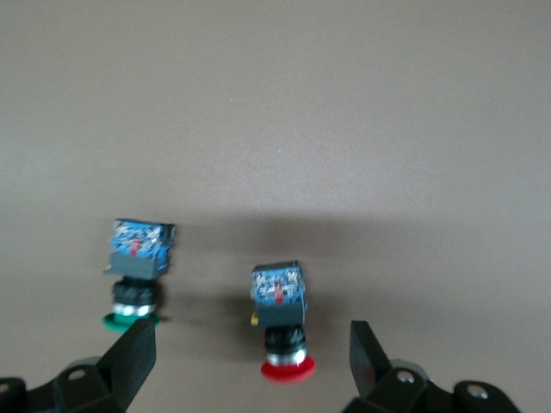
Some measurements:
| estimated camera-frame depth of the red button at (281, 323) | 226 mm |
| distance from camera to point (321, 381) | 251 mm |
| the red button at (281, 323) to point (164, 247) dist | 99 mm |
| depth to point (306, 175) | 248 mm |
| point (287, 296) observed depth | 226 mm |
